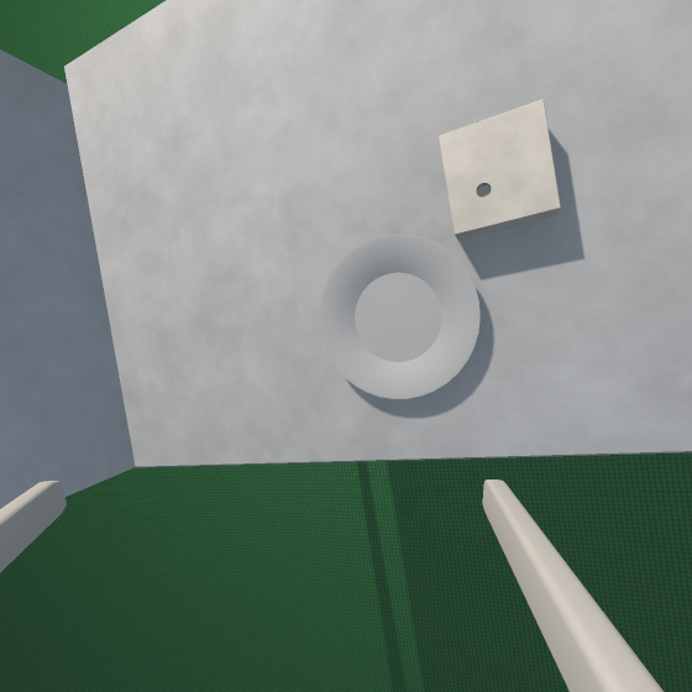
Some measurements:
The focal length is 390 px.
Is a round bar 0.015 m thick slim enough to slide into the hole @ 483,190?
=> Nope
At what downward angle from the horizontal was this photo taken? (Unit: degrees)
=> About 68 degrees
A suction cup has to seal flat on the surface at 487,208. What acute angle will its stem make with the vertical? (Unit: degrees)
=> About 0 degrees
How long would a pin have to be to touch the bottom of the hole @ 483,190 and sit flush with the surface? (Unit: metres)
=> About 0.006 m
